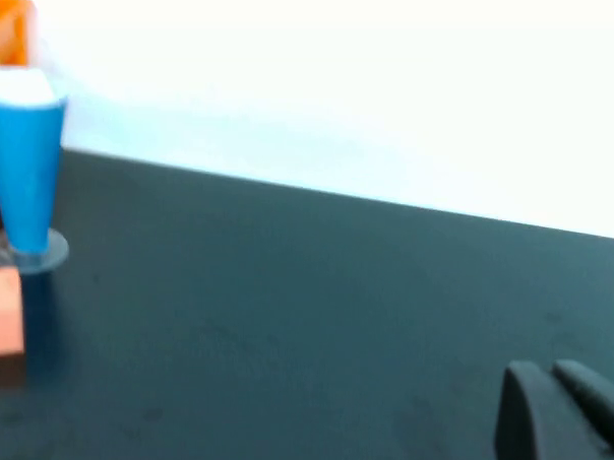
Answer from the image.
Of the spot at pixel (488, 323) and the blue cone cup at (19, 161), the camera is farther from the spot at pixel (488, 323).
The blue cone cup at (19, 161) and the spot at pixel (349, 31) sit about 11.3 in from each other.
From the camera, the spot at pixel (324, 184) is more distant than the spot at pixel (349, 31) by 3.4 in.
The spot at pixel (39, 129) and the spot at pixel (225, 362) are 7.4 in apart.
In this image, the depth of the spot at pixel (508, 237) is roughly 24.6 in.
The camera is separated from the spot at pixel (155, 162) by 23.4 in.
